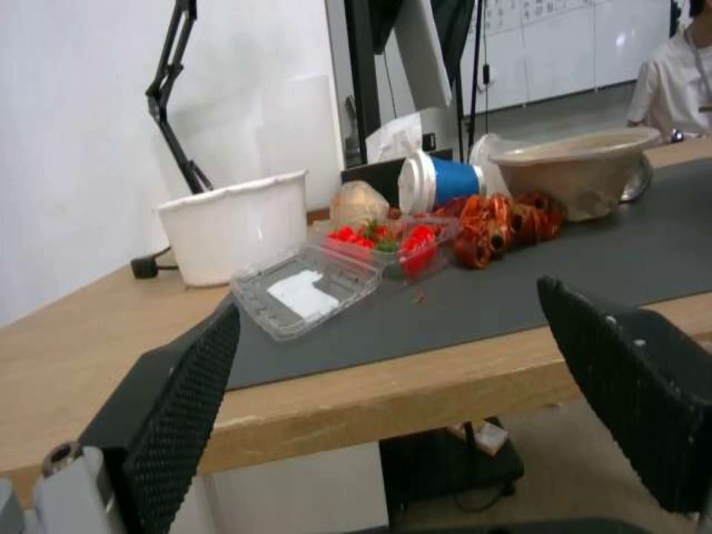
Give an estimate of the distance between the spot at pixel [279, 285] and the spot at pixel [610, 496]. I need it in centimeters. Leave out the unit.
113
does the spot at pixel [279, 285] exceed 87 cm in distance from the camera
No
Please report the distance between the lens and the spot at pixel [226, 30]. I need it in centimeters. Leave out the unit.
75
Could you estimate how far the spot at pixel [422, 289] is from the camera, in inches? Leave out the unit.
13
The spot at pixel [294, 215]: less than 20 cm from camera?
No
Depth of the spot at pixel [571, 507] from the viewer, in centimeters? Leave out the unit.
103
